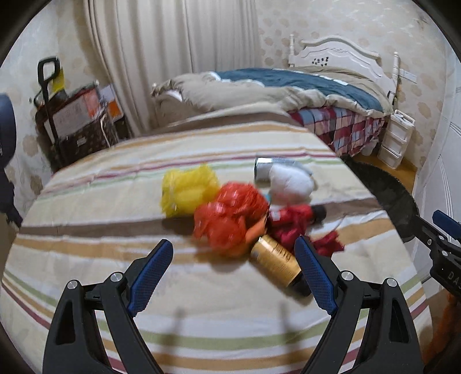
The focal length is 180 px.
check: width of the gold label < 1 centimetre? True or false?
false

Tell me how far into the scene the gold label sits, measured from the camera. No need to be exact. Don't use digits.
fifteen centimetres

